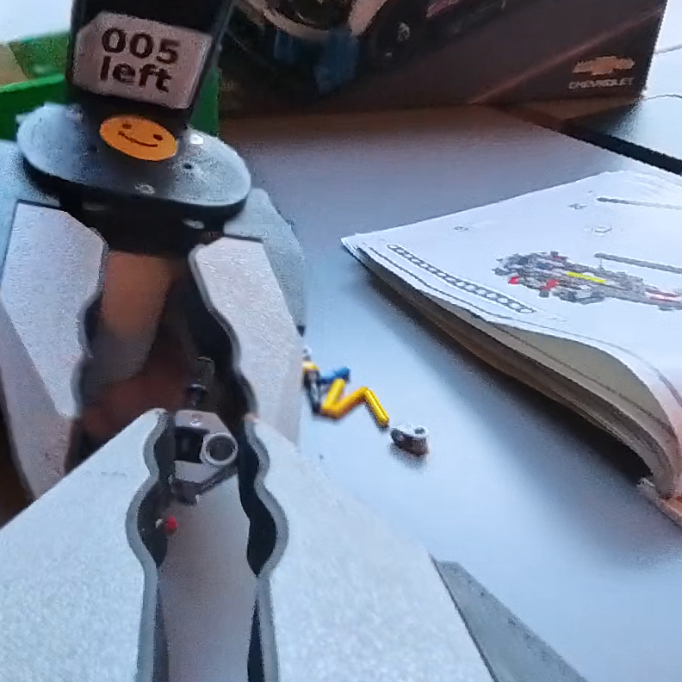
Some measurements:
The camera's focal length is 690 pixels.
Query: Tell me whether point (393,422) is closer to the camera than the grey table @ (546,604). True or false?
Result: False
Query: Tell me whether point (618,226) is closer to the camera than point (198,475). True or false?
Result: False
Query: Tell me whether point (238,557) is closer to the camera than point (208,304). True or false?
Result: False
